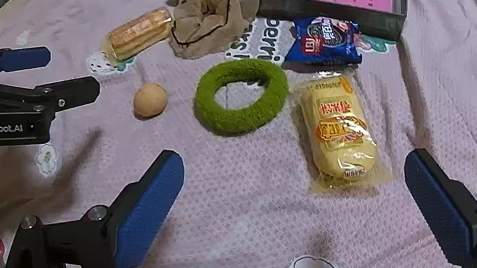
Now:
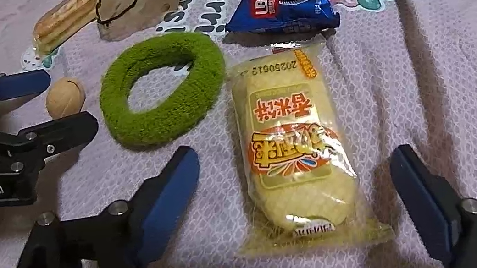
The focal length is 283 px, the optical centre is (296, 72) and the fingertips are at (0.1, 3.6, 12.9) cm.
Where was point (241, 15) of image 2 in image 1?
[295, 51]
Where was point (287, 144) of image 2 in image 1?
[339, 126]
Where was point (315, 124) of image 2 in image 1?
[353, 117]
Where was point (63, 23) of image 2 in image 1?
[139, 38]
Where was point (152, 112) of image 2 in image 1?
[247, 109]
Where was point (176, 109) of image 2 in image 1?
[264, 108]
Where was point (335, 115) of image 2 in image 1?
[363, 114]
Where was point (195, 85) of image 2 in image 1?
[275, 94]
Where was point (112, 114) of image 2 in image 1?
[213, 110]
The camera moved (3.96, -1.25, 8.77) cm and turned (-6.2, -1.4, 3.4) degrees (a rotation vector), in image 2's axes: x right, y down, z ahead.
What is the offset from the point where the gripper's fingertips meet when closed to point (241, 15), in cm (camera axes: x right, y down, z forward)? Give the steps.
In image 1: (295, 51)
Lens distortion: small
Without the rotation = (295, 51) rotated by (6.2, 1.4, -3.4) degrees = (300, 20)
Shift in x = 300 - 241 = 59 px
Pixels from centre = 300 - 296 = 4 px
Depth = (focal length * move right - pixels from centre * move ahead) / shift = (283 * 3.96 - 4 * 8.77) / 59 = (1120.68 - 35.08) / 59 = 1085.6 / 59 = 18.4 cm
Right of the camera = (x - centre x) * depth / focal length = (241 - 296) * 18.4 / 283 = -3.6 cm
Down from the camera = (y - centre y) * depth / focal length = (15 - 72) * 18.4 / 283 = -3.7 cm
From the fingertips = (right, down, depth) - fingertips = (-3.6, -3.7, 18.4) - (0.1, 3.6, 12.9) = (-3.7, -7.3, 5.5) cm
If I closed now, would that point be between the fingertips? no
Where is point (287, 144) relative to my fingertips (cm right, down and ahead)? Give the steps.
In image 1: (339, 126)
Lens distortion: small
Without the rotation = (339, 126) rotated by (6.2, 1.4, -3.4) degrees = (348, 92)
Shift in x = 348 - 287 = 61 px
Pixels from centre = 348 - 296 = 52 px
Depth = (focal length * move right - pixels from centre * move ahead) / shift = (283 * 3.96 - 52 * 8.77) / 61 = (1120.68 - 456.04) / 61 = 664.64 / 61 = 10.9 cm
Right of the camera = (x - centre x) * depth / focal length = (287 - 296) * 10.9 / 283 = -0.3 cm
Down from the camera = (y - centre y) * depth / focal length = (144 - 72) * 10.9 / 283 = 2.8 cm
From the fingertips = (right, down, depth) - fingertips = (-0.3, 2.8, 10.9) - (0.1, 3.6, 12.9) = (-0.4, -0.8, -2.0) cm
If I closed now, would that point be between the fingertips? maybe
